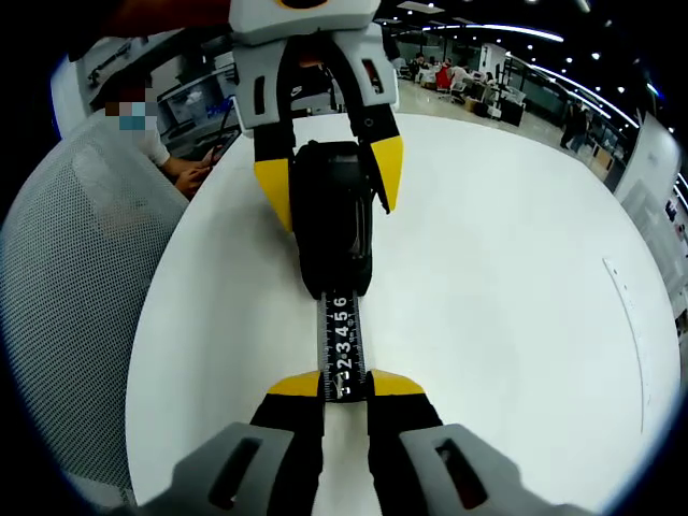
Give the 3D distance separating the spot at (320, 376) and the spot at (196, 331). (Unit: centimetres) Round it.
11 centimetres

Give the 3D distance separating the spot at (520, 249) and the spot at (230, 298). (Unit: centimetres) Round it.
27 centimetres

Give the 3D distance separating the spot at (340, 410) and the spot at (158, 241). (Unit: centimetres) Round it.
26 centimetres

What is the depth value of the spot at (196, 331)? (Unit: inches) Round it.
5 inches

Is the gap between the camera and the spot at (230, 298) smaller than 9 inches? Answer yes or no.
yes

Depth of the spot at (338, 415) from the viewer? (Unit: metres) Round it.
0.11 metres

